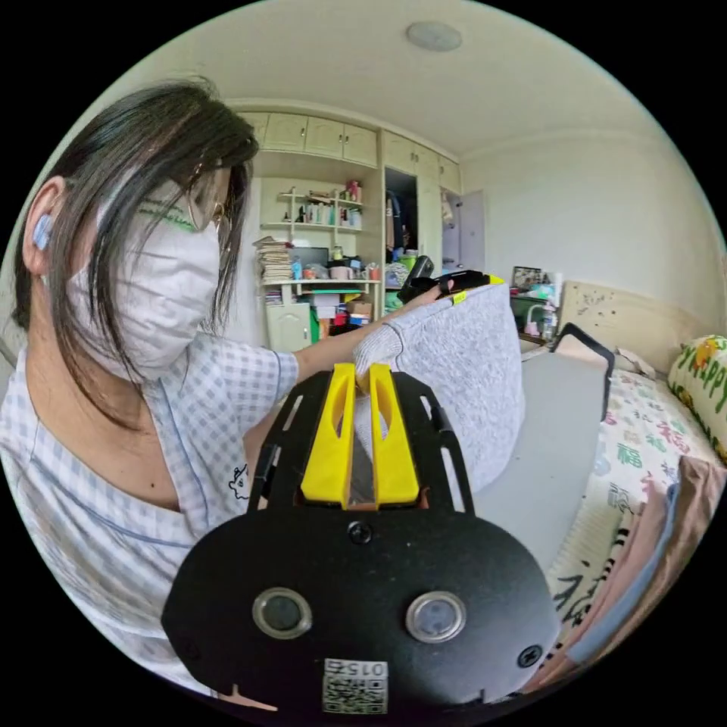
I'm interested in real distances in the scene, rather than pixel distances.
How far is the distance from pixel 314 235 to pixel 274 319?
52.12 inches

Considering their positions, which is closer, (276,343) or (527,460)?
(527,460)

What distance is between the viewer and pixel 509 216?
1.96m

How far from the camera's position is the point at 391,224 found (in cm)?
228.5

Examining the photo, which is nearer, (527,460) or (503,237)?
(527,460)

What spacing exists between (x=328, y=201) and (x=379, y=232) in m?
0.86

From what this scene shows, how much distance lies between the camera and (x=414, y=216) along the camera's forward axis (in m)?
2.42

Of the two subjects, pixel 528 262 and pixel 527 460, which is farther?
pixel 528 262

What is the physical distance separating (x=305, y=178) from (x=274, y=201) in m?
0.55

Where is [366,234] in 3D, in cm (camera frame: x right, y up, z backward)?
(4.0, 169.2, -241.6)

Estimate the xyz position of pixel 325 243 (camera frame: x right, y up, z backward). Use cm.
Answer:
(-50.4, 164.7, -254.0)

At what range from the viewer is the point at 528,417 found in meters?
0.49

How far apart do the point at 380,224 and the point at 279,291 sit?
1391 millimetres

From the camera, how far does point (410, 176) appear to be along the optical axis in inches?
81.28

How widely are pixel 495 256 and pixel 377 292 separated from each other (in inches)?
68.54

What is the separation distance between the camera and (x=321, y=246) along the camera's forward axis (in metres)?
2.53

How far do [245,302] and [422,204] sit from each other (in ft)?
8.62

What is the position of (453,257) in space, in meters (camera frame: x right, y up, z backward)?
(1.404, 1.695, -2.887)

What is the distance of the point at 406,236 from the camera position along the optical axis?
256.0 centimetres

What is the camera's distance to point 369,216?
2278mm

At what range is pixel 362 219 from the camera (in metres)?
2.40
